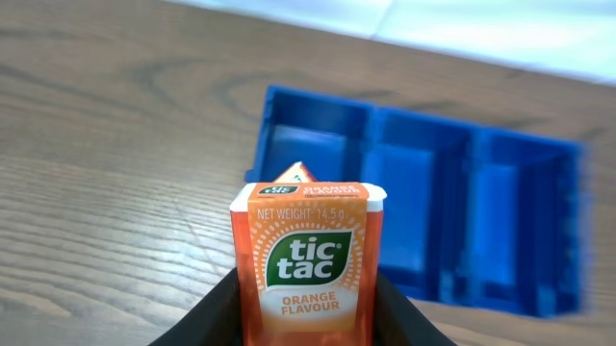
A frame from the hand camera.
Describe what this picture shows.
A gripper holds an orange-flavour Tic Tac box above a wooden table, in front of a blue tray with three compartments, the left one of which already has a similar pack in it.
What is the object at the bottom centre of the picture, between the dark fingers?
A box of orange Tic Tacs
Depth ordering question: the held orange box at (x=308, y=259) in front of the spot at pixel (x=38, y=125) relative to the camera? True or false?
true
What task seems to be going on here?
Putting Tic Tac boxes into a tray
